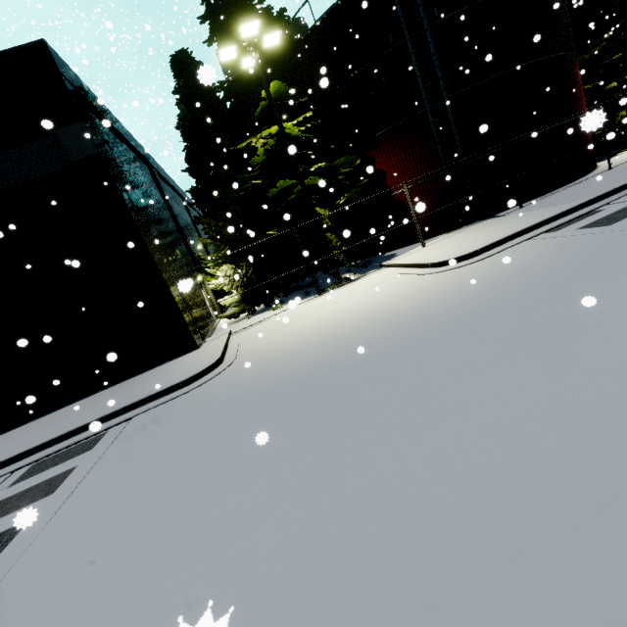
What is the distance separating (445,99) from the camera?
48.3 ft

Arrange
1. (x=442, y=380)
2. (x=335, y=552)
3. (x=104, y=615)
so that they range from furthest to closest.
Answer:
1. (x=442, y=380)
2. (x=104, y=615)
3. (x=335, y=552)

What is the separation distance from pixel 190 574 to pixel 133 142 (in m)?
19.6

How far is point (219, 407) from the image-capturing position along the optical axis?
20.9ft

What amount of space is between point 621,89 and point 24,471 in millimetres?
32918

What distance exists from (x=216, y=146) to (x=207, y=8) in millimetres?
5642

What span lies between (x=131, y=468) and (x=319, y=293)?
9.93 m

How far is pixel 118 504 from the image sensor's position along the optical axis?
173 inches

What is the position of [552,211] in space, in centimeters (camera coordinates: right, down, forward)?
(805, -345, 1058)

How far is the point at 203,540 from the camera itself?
3164 millimetres

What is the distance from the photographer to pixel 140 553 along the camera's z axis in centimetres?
333

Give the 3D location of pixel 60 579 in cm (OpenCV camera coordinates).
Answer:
(-277, 291, 343)

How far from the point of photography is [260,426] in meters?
4.92

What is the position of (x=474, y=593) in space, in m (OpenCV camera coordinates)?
(0.98, 1.71, 1.91)

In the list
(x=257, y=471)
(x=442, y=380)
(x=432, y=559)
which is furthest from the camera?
(x=442, y=380)

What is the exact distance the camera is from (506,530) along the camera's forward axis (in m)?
2.17

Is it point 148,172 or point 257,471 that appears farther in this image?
point 148,172

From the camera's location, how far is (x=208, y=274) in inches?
1032

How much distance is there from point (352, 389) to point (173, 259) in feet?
43.4

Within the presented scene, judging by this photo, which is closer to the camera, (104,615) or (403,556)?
(403,556)

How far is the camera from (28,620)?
3064 millimetres

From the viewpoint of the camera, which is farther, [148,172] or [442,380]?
[148,172]

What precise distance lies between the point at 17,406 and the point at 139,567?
1220 centimetres
